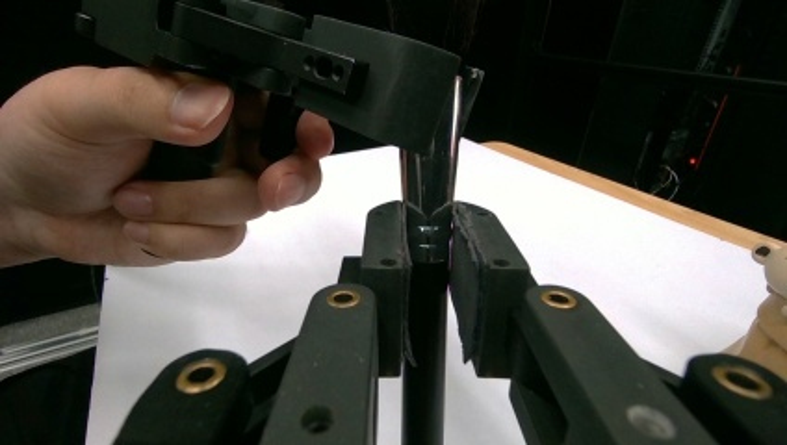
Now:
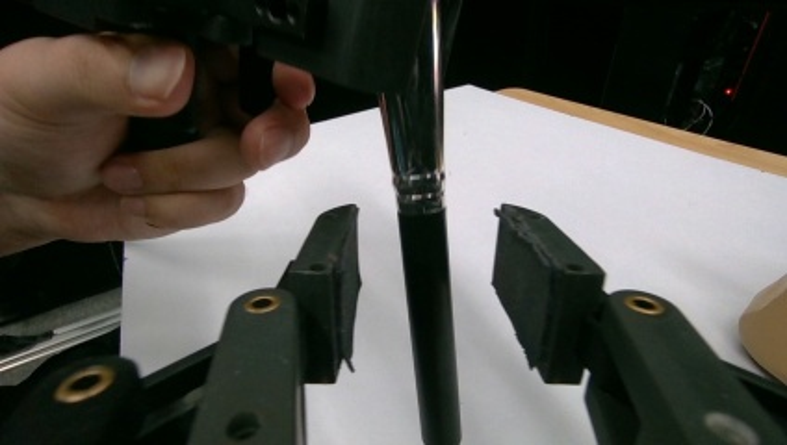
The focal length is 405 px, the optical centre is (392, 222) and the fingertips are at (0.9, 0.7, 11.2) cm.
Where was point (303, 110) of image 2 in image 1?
[318, 161]
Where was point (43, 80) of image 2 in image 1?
[87, 100]
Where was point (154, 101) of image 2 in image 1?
[191, 129]
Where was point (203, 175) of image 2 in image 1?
[213, 210]
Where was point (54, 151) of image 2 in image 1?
[77, 168]
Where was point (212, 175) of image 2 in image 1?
[222, 211]
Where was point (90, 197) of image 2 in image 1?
[95, 219]
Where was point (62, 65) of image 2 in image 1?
[108, 89]
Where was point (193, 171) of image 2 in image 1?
[204, 205]
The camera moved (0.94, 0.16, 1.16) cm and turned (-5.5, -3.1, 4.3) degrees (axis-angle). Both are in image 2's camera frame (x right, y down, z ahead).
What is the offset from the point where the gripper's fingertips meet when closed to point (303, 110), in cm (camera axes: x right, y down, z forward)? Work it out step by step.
In image 1: (318, 161)
Lens distortion: small
Without the rotation = (318, 161) rotated by (5.5, 3.1, -4.3) degrees = (333, 126)
Disparity in x = 333 - 303 = 30 px
Pixels from centre = 333 - 392 = -59 px
Depth = (focal length · move right - pixels from centre · move ahead) / disparity = (405 · 0.94 - (-59) · 1.16) / 30 = (380.7 - (-68.44)) / 30 = 449.14 / 30 = 15.0 cm
Right of the camera = (x - centre x) · depth / focal length = (303 - 392) · 15.0 / 405 = -3.3 cm
Down from the camera = (y - centre y) · depth / focal length = (110 - 222) · 15.0 / 405 = -4.1 cm
Offset = (right, down, depth) - fingertips = (-3.3, -4.1, 15.0) - (0.9, 0.7, 11.2) = (-4.2, -4.8, 3.8) cm
Would closing now pinch that exact spot? no
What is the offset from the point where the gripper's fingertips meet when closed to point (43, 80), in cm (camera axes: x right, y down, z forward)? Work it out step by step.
In image 1: (87, 100)
Lens distortion: small
Without the rotation = (87, 100) rotated by (5.5, 3.1, -4.3) degrees = (102, 85)
Disparity in x = 102 - 43 = 59 px
Pixels from centre = 102 - 392 = -290 px
Depth = (focal length · move right - pixels from centre · move ahead) / disparity = (405 · 0.94 - (-290) · 1.16) / 59 = (380.7 - (-336.4)) / 59 = 717.1 / 59 = 12.2 cm
Right of the camera = (x - centre x) · depth / focal length = (43 - 392) · 12.2 / 405 = -10.5 cm
Down from the camera = (y - centre y) · depth / focal length = (80 - 222) · 12.2 / 405 = -4.3 cm
Offset = (right, down, depth) - fingertips = (-10.5, -4.3, 12.2) - (0.9, 0.7, 11.2) = (-11.4, -5.0, 1.0) cm
Would closing now pinch that exact spot? no
